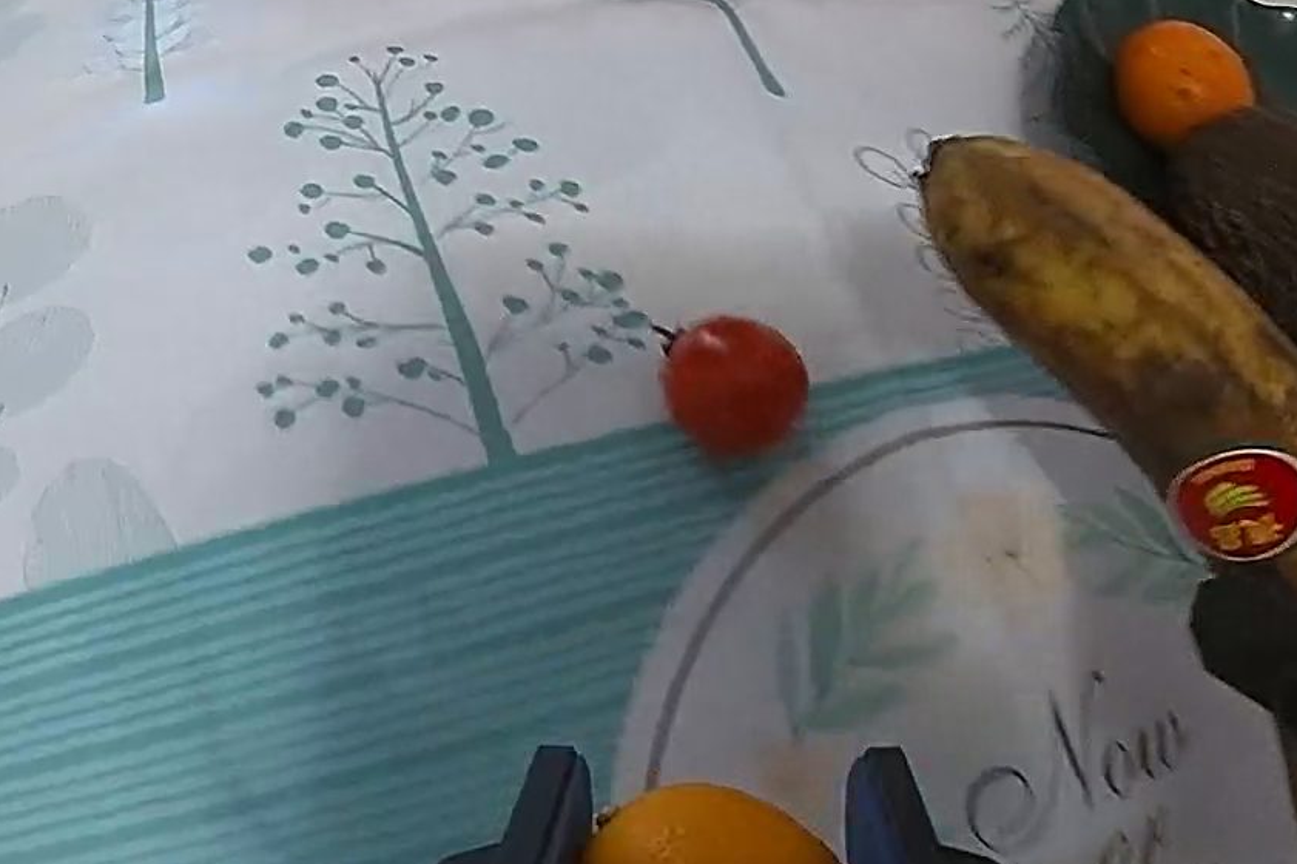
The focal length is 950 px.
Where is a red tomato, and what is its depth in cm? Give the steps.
Location: (739, 388)
Edge pixels: (663, 386), (808, 386)
Size in pixels = 808 - 663 = 145 px
Physical size ~ 2.9 cm
Distance from the camera = focal length * physical size / size in pixels = 950 * 2.9 / 145 = 19.0 cm
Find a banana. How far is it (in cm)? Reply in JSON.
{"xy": [1081, 275], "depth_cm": 13.1}
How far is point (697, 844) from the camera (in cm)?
10.1
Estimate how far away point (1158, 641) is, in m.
0.197
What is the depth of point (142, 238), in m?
0.189
